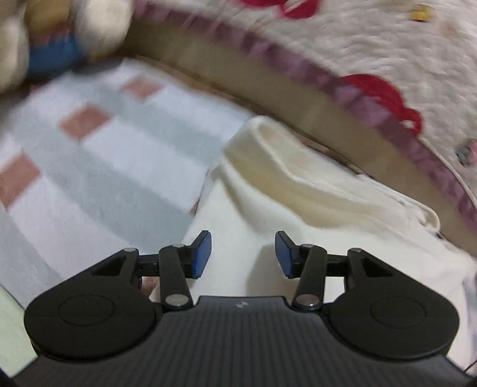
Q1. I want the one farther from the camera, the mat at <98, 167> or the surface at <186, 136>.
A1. The more distant is the surface at <186, 136>.

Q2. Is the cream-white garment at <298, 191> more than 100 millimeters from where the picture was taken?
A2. yep

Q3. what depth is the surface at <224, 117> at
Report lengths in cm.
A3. It's about 36.6 centimeters away.

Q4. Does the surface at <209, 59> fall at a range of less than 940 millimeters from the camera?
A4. yep

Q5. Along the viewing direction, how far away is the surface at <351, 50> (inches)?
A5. I'd say 10.8 inches.

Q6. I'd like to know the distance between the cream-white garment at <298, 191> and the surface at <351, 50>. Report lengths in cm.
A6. Estimated: 26.5 centimeters.

